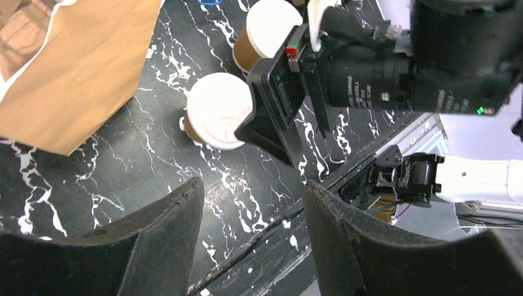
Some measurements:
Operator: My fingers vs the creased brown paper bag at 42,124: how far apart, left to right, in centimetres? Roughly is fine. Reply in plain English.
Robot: I need to move sideways to line up with the creased brown paper bag at 42,124, and the move is 15 cm left.
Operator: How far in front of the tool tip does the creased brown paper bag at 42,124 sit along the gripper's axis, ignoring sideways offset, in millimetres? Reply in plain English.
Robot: The axial distance from the jaws to the creased brown paper bag at 42,124 is 49 mm.
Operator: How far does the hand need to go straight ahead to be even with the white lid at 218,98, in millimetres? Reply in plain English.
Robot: In the pointing direction, the distance still to close between the jaws and the white lid at 218,98 is 158 mm.
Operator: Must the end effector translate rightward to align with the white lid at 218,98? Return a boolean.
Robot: False
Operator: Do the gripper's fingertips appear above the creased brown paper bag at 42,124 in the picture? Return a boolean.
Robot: False.
